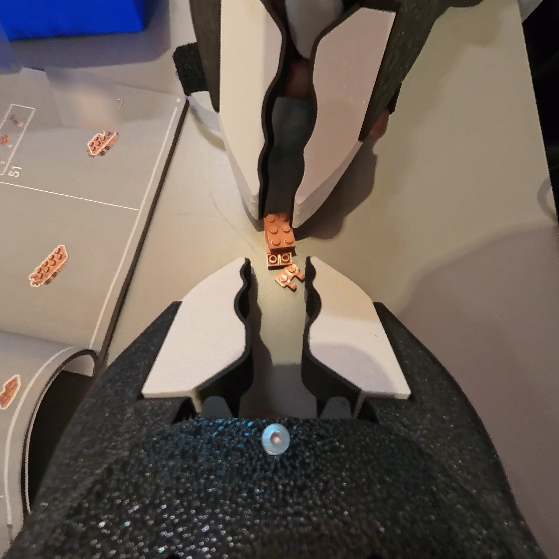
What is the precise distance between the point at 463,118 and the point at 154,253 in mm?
242

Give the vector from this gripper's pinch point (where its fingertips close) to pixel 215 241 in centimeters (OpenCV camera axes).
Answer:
(-4.2, -1.4, 1.2)

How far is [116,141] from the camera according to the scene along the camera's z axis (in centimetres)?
16.5

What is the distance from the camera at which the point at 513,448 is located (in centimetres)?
13.2

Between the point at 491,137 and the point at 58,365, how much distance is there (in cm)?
30.3

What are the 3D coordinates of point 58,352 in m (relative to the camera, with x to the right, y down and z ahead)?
(-0.111, 0.036, 0.117)

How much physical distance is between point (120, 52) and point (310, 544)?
0.960ft

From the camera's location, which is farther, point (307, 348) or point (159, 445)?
point (307, 348)

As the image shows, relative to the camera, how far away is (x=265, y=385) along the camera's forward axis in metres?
0.138

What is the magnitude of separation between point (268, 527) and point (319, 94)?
13.7 cm

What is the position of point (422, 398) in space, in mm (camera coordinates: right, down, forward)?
(37, 31, 60)

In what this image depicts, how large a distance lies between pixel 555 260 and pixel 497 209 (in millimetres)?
48

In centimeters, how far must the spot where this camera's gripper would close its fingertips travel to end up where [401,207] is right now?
9.5

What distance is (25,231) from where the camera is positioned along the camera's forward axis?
151 millimetres

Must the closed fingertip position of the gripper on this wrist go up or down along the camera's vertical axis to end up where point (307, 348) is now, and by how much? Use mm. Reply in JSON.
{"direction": "down", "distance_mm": 33}

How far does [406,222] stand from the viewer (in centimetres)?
15.8

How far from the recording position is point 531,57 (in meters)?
0.192

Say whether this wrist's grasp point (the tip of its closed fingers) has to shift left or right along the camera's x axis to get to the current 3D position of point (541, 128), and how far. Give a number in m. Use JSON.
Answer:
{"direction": "right", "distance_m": 0.202}

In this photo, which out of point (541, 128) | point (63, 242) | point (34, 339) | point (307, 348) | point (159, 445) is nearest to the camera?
point (159, 445)

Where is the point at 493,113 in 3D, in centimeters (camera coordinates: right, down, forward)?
(16.0, -12.4, 17.5)

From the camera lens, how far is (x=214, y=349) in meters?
0.073

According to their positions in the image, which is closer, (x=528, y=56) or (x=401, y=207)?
(x=401, y=207)

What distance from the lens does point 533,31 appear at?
19.1cm

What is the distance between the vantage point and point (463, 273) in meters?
0.152

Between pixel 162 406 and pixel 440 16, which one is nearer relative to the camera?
pixel 162 406

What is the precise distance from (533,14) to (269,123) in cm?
26.3

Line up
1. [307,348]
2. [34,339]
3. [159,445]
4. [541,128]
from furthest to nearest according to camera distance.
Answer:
[541,128] → [34,339] → [307,348] → [159,445]
